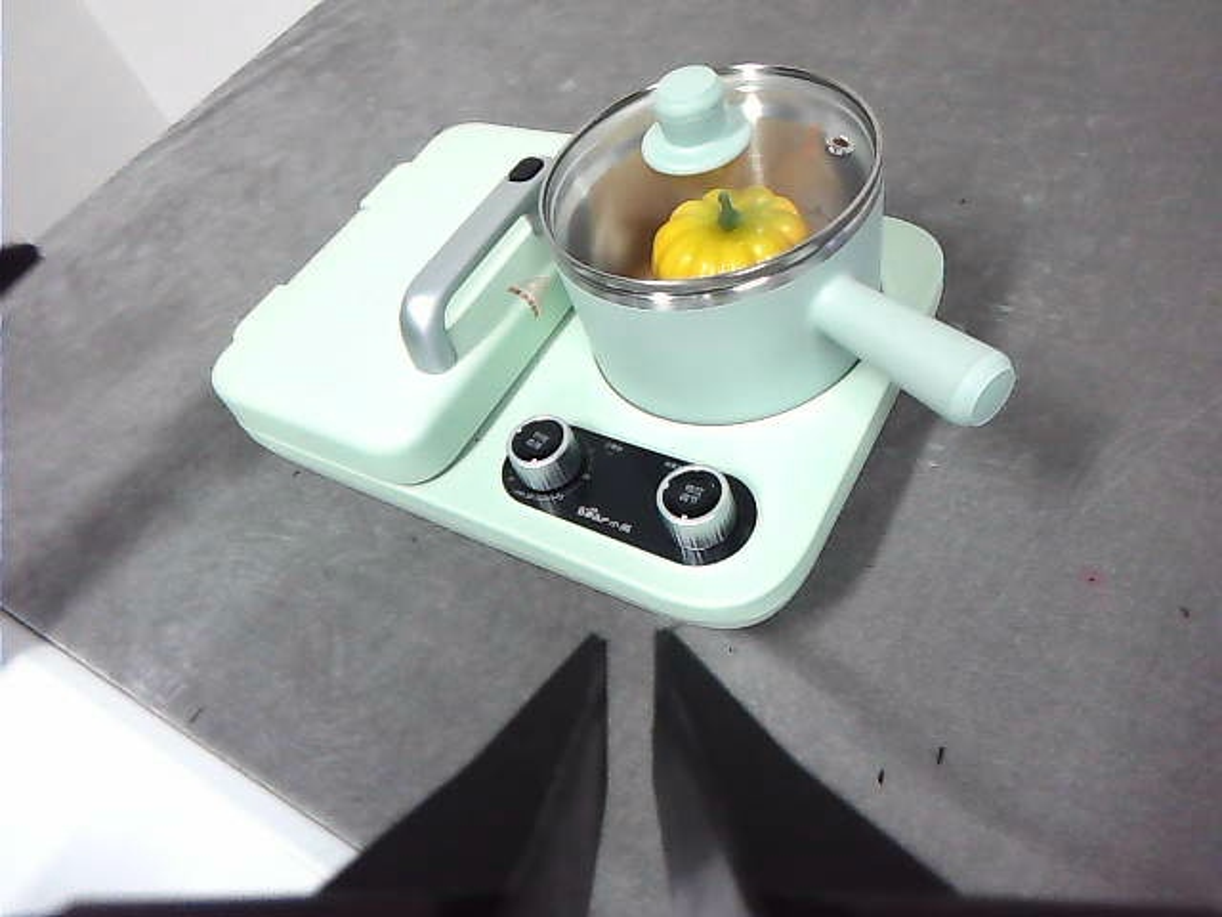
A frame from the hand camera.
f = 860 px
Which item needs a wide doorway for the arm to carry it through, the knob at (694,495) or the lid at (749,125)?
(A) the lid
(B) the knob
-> A
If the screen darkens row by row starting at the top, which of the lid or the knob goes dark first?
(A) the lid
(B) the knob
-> A
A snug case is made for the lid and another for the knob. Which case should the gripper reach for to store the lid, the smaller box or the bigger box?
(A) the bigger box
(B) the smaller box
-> A
